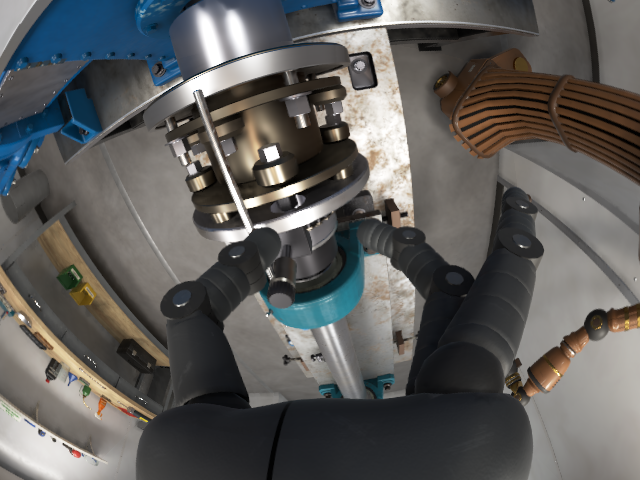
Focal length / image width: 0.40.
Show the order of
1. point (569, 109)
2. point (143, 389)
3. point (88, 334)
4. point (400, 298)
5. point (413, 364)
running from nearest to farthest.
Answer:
point (413, 364)
point (569, 109)
point (400, 298)
point (88, 334)
point (143, 389)

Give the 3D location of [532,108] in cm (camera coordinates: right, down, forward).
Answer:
(76.2, -47.2, 59.9)

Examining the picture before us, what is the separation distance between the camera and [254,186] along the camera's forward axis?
269 millimetres

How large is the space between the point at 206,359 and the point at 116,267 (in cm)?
238.3

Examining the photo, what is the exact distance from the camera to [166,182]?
4.365 ft

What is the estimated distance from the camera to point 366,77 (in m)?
0.52

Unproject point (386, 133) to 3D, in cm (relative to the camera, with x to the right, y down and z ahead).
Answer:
(16.5, -26.4, 57.8)

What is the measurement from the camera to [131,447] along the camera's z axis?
152.3 cm

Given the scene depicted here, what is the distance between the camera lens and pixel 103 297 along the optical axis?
1.57 metres

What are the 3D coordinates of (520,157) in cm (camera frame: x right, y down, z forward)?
(112.2, -46.2, 106.2)

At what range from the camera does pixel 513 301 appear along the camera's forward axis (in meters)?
0.04

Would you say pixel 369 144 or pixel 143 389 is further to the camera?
pixel 143 389

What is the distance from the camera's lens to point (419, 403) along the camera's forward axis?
3.2 cm

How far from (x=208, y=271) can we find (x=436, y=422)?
9.9 cm

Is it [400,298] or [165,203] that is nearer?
[400,298]

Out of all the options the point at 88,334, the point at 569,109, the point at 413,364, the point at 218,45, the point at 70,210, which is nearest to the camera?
the point at 413,364

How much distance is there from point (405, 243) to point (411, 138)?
1337 mm

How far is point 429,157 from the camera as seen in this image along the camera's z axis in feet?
4.25

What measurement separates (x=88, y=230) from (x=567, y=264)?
3.21m

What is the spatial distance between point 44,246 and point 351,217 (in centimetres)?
256.1

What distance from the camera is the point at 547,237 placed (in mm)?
972

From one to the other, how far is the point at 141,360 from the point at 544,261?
3292 millimetres

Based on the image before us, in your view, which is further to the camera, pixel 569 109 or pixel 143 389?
pixel 143 389
